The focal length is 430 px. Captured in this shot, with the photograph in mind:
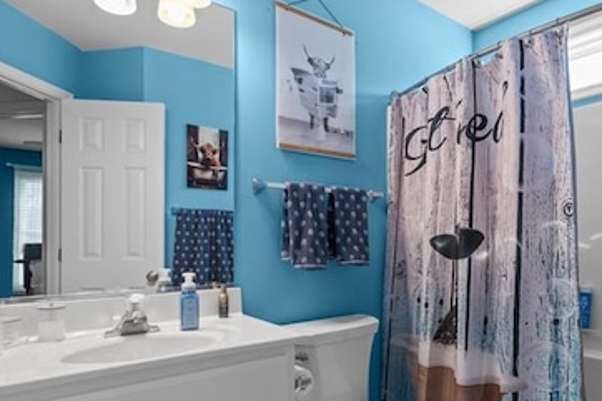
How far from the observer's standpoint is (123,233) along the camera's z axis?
1.55 m

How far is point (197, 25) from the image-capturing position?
1.74 metres

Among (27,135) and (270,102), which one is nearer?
(27,135)

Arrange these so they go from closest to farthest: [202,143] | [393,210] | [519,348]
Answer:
[519,348], [202,143], [393,210]

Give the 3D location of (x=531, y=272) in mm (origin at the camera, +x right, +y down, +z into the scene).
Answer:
(789, 244, 1336)

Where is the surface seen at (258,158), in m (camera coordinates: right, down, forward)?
(-0.15, -0.16, 1.80)

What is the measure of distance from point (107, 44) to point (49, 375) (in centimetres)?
110

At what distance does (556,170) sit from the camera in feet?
4.30

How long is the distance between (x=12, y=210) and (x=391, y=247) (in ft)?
4.68

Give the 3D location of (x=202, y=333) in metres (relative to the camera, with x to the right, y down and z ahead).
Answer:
(-0.31, 0.43, 1.38)

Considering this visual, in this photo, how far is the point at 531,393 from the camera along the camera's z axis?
1294 mm

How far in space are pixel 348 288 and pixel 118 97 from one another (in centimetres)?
118

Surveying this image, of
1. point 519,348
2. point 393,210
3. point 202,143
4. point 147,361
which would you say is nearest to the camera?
point 147,361

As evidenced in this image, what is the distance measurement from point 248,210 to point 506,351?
3.66 feet

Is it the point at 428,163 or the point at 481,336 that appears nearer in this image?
the point at 481,336

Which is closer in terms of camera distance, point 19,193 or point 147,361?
point 147,361

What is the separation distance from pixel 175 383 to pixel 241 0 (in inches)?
56.9

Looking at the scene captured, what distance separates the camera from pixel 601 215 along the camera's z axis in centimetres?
182

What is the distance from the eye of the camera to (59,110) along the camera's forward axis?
152 cm

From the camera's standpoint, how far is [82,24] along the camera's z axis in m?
1.57

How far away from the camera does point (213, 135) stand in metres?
1.71

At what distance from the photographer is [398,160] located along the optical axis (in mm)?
1992

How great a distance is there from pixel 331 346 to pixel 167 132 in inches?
39.4
